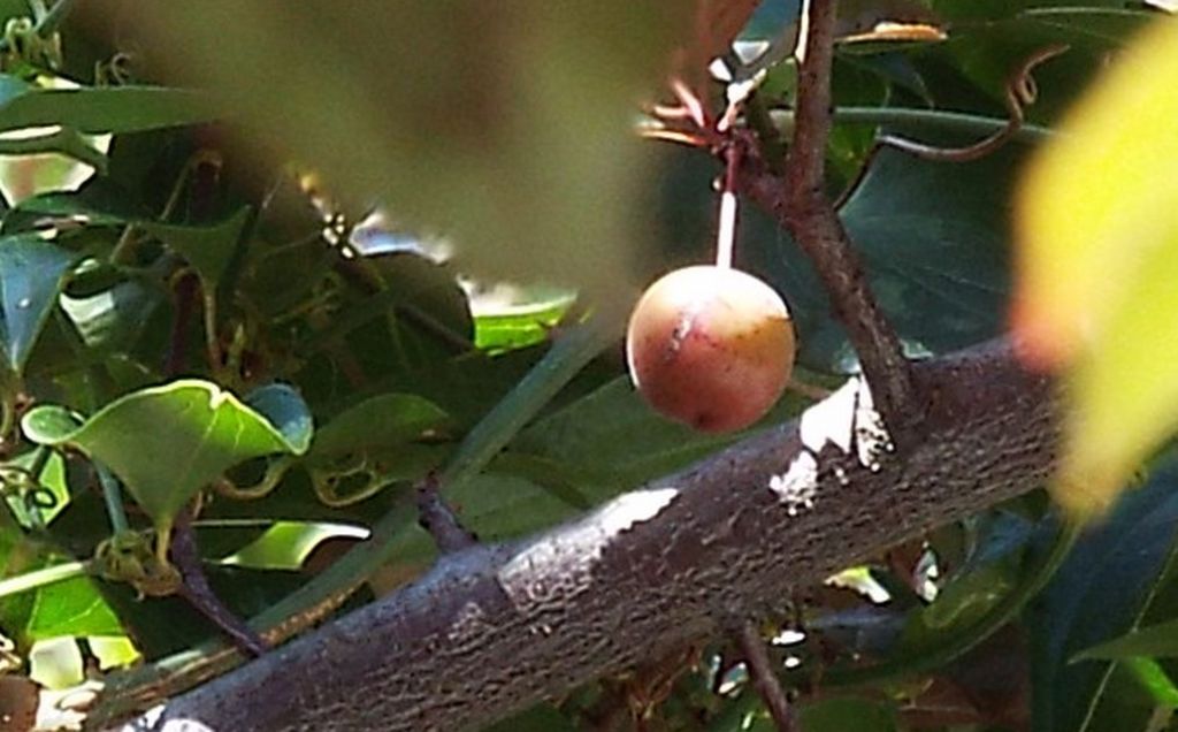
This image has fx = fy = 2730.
Question: Depth of the glossy green leaf @ <894, 242> from the viewer? No need to be exact.
Answer: Close to 375 millimeters.

Question: Range to the tree branch @ <650, 563>? No need to be exact.
Answer: I'd say 321 millimeters.

Question: Quick one: depth of the round fruit? No need to be exact.
Answer: 295 millimeters or so.

Question: closer to camera: the spot at <2, 612> or the spot at <996, 2>?
Answer: The spot at <996, 2> is closest.

Question: Does the sunlit leaf @ <167, 439> sit beyond the 700 millimeters mark from the camera? Return a boolean.
Answer: false

